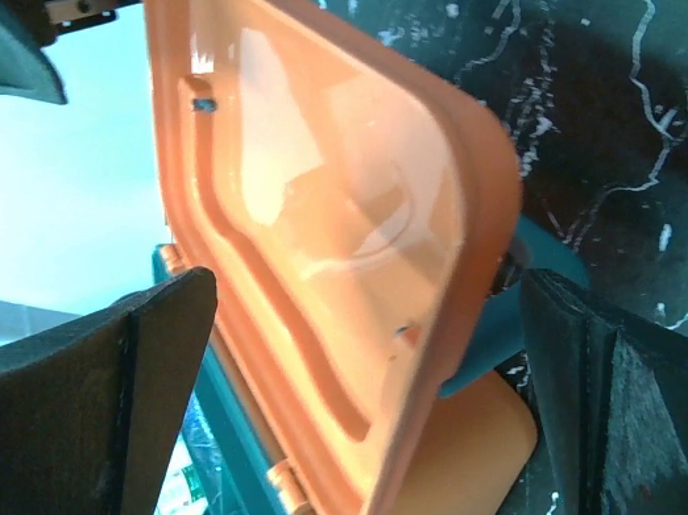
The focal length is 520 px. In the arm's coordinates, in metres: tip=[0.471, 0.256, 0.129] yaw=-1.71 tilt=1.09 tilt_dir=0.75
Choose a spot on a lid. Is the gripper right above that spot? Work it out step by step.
Lid: pixel (336, 352)
Spot straight below the gripper: (593, 214)
Gap right in the picture ≈ -0.047 m
Gap up in the picture ≈ -0.054 m
Picture right, in the arm's axes = (cos(yaw), sin(yaw)) = (cos(-1.71), sin(-1.71)) = (-0.139, -0.990)
Picture up, in the arm's axes = (-sin(yaw), cos(yaw)) = (0.990, -0.139)
Move = gap right · picture right + gap up · picture up = -0.047 · (-0.139, -0.990) + (-0.054) · (0.990, -0.139) = (-0.047, 0.054) m
New position = tip + move = (0.471, 0.256) + (-0.047, 0.054) = (0.424, 0.310) m
Length of the move = √((-0.047)² + 0.054²) = 0.072 m
Lined up (within 0.02 m)? 0.072 ≥ 0.02, so no
